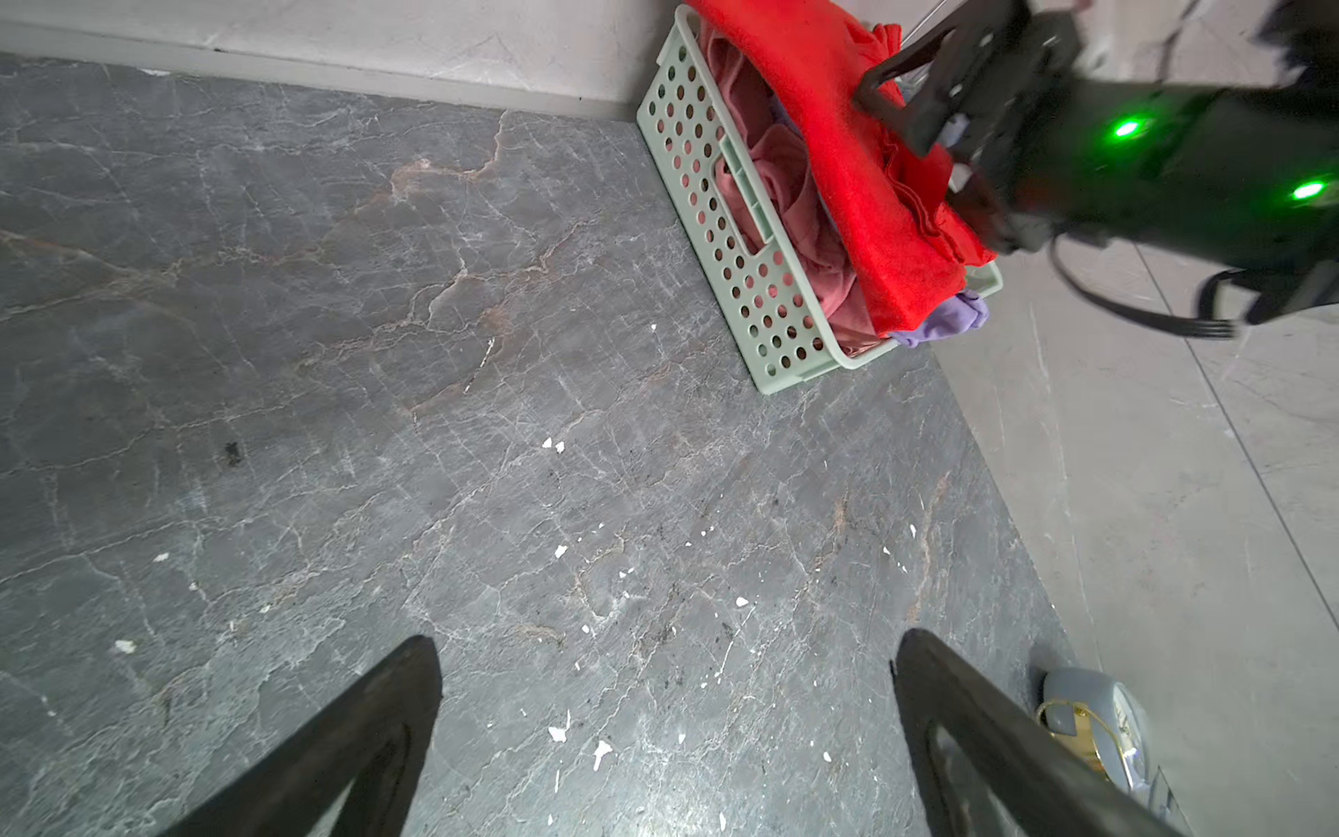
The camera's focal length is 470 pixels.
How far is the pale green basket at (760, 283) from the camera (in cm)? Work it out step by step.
Physical span ≈ 23.6 cm
Edge pixels: (653, 80), (829, 370)
Span in the image = √((829 − 653)² + (370 − 80)²) = 339 px
Depth = focal length × physical span ÷ span in the image = 470 × 23.6 ÷ 339 = 32.7 cm
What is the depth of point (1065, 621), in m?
0.558
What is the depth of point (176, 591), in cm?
16.7
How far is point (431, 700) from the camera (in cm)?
8.9
